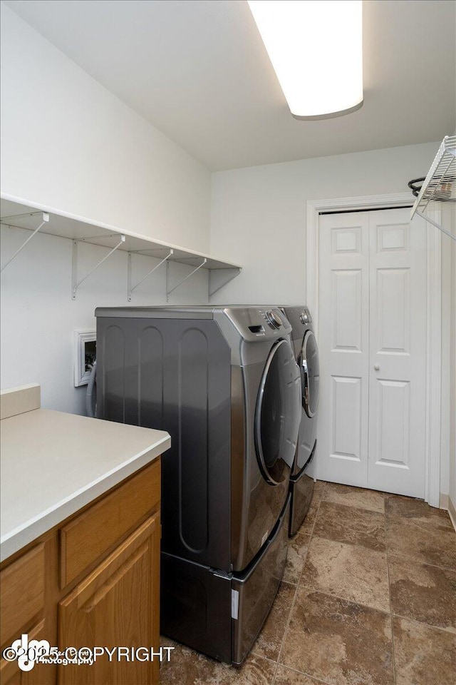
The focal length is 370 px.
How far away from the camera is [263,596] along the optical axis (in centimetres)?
148

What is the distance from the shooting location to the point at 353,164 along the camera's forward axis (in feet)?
8.55

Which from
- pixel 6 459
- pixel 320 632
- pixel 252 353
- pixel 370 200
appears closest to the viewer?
pixel 6 459

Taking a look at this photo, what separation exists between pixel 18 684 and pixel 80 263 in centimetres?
150

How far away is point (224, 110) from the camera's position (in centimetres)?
204

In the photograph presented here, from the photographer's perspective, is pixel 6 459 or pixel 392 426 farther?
pixel 392 426

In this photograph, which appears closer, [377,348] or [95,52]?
[95,52]

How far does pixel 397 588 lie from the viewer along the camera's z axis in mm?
1745

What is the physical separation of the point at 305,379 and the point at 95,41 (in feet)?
6.04

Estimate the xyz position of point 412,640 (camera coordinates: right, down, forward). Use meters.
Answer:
(0.73, 1.18, 1.46)

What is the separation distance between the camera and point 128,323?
1518 mm

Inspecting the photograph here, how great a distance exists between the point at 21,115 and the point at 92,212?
1.53ft

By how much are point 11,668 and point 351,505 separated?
2.25 m

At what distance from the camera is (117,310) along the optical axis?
156 cm

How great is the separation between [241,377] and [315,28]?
117 centimetres

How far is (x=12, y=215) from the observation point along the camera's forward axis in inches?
50.5

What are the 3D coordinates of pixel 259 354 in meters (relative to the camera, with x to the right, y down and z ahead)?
(0.11, 0.04, 1.31)

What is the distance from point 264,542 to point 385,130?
238 centimetres

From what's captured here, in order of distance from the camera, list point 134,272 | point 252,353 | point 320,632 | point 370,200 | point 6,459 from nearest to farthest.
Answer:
point 6,459 < point 252,353 < point 320,632 < point 134,272 < point 370,200

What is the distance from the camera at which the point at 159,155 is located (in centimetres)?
228

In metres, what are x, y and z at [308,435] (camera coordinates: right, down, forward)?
(0.50, 0.58, 2.30)

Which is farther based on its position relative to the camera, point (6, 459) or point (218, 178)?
point (218, 178)

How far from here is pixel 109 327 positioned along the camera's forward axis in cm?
159
